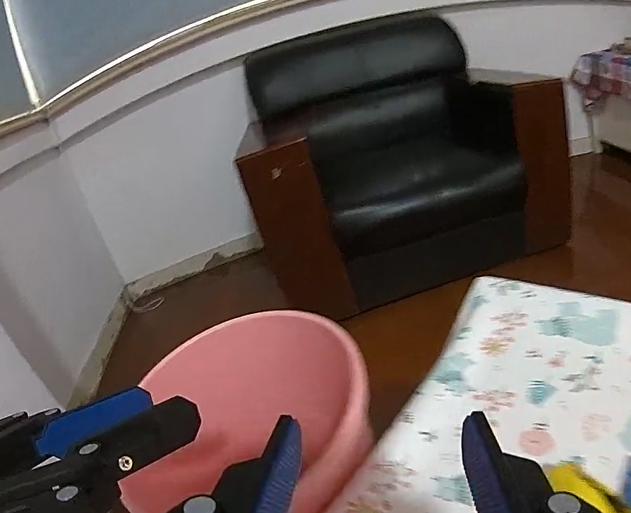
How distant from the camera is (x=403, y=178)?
45.02 inches

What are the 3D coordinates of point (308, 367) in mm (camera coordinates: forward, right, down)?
(386, -8, 100)

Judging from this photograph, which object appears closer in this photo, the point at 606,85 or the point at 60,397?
the point at 60,397

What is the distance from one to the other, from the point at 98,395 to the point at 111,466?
1.457 m

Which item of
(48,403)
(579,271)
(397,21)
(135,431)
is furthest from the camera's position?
(397,21)

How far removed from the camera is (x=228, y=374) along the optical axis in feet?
1.365

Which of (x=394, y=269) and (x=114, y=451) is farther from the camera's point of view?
(x=394, y=269)

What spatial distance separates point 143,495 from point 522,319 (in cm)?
34.7

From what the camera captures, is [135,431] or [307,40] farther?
[307,40]

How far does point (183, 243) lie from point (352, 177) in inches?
37.36

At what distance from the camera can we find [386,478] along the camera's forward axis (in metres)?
0.247

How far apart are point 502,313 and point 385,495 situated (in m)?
0.187

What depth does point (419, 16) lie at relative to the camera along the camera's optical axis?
1459mm

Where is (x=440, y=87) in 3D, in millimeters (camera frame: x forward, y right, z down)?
(1416, 419, -613)

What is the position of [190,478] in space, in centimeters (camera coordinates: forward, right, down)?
(37.6, -13.2, 21.1)

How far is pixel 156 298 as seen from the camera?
5.990 feet

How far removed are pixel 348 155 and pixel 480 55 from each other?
31.21 inches

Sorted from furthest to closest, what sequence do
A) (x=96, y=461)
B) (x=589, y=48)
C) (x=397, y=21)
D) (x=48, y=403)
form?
(x=589, y=48)
(x=397, y=21)
(x=48, y=403)
(x=96, y=461)

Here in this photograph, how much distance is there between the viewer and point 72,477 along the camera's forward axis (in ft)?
0.318

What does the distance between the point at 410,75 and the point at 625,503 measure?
1507 mm

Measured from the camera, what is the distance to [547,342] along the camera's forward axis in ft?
0.987

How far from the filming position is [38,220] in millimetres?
1357

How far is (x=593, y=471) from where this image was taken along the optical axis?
7.84 inches
